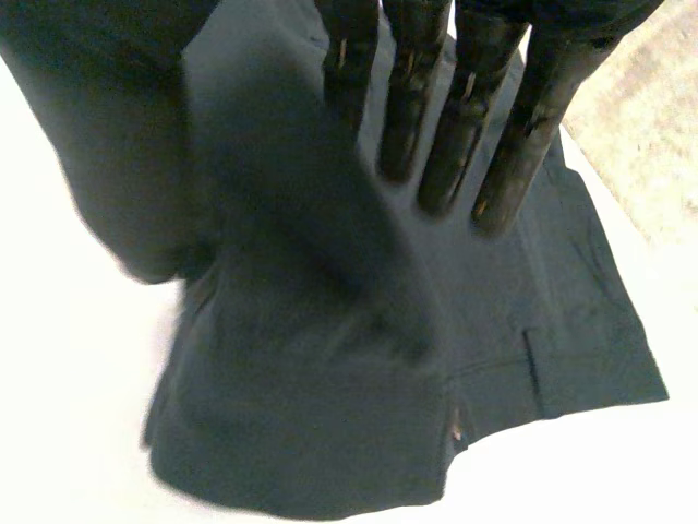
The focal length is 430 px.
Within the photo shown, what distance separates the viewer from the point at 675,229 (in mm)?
517

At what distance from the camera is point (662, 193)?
1.704 feet

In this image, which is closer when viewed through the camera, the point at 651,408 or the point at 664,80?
the point at 651,408

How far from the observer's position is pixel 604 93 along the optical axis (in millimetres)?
544

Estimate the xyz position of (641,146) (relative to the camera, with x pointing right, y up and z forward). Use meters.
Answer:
(0.367, 0.138, 0.527)

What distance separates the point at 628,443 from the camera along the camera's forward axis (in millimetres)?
312

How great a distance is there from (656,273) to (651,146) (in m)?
0.154

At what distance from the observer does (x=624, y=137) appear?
1.766 ft

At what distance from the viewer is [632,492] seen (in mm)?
288

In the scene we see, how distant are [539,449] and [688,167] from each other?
1.407ft

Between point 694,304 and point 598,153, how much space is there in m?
0.219

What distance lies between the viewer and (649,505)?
291 mm

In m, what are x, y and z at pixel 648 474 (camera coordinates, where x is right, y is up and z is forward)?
(0.219, -0.156, 0.307)

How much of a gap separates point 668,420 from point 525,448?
0.638 ft

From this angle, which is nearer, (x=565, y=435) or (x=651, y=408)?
(x=565, y=435)

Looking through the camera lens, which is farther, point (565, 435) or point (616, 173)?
point (616, 173)

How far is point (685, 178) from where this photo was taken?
0.500 m

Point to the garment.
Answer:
(326,415)
